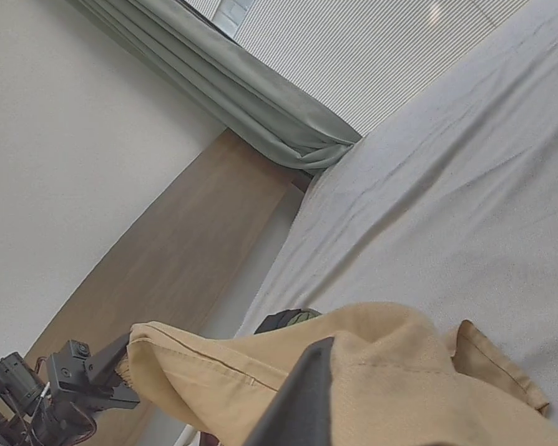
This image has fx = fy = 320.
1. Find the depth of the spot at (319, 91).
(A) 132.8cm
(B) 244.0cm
(A) 132.8cm
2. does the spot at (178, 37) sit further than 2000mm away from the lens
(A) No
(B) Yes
(A) No
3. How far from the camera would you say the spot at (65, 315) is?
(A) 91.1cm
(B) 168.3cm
(A) 91.1cm
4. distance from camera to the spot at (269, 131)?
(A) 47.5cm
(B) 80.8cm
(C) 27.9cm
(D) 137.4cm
(D) 137.4cm
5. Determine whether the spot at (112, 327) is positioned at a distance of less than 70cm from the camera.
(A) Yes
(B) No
(B) No
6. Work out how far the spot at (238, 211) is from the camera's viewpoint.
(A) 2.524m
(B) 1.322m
(B) 1.322m
